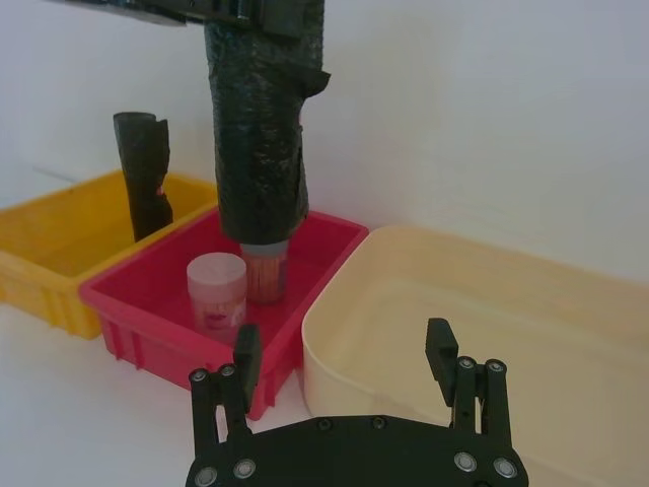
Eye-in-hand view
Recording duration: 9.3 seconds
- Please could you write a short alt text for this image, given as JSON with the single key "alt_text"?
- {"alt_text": "A black gripper facing yellow, red and cream bins, with small jars in the red bin"}
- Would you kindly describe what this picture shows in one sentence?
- A black gripper is in front of a yellow bin, a red bin holding small jars with pinkish contents, and a cream bin, with dark wrapped cylindrical shapes above the bins and a pale wall behind.
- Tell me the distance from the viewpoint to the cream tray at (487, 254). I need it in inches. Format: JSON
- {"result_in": 17.0}
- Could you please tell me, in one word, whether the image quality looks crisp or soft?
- Soft
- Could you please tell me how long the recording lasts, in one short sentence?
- The recording lasts 9.3 seconds.
